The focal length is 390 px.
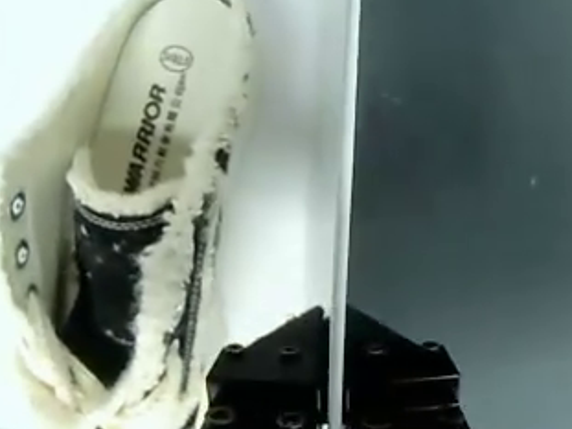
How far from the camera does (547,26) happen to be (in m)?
0.197

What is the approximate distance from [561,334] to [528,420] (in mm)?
68

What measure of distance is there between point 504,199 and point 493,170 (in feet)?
0.062

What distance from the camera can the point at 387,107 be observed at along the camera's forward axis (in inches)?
7.68

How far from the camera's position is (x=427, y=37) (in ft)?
0.638

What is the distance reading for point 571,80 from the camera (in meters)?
0.199

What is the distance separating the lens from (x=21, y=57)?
205 millimetres

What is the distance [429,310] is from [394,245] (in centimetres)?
4.3

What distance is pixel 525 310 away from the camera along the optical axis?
0.667 feet

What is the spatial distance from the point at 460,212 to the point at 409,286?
1.96 inches

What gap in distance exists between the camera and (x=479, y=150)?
0.650ft

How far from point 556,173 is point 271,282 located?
0.186 meters

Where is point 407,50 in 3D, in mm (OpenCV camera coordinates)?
(66, -91, 194)

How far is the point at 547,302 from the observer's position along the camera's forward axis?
20.4 cm

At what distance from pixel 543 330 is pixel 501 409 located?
0.060 meters

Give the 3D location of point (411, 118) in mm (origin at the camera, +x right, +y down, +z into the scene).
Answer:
(67, -51, 196)

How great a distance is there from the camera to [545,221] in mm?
201

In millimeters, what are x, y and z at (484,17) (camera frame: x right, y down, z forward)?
(121, -121, 195)
